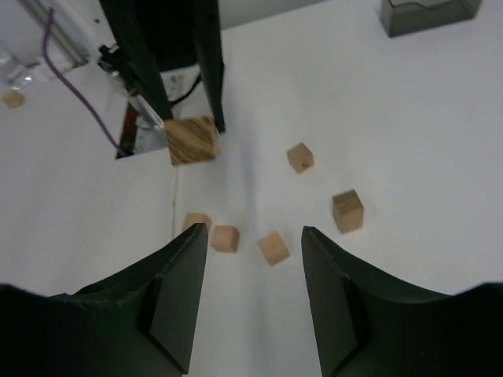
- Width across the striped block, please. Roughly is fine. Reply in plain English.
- 33 mm, roughly.
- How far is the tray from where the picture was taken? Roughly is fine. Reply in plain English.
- About 553 mm from the camera.
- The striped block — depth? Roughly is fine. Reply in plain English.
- That's 202 mm.
